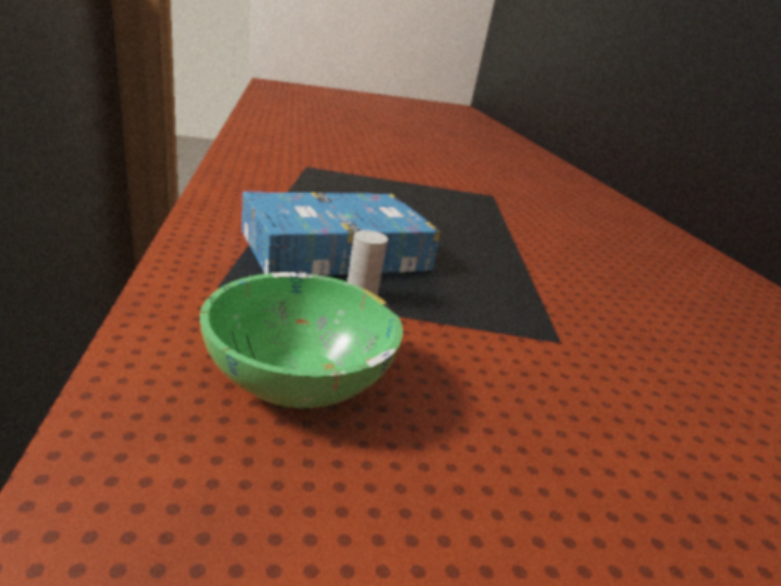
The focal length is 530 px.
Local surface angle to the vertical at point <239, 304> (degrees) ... 19
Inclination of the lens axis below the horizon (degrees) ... 26
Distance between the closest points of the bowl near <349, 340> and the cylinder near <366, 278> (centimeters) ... 5.8
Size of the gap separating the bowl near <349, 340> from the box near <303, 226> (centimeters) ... 8.1
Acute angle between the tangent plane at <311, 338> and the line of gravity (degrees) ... 49
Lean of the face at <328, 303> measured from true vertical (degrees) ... 22
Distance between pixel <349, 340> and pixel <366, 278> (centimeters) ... 8.3
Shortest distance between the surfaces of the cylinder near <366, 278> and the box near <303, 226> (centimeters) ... 2.7
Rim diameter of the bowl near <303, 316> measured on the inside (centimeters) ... 11.0
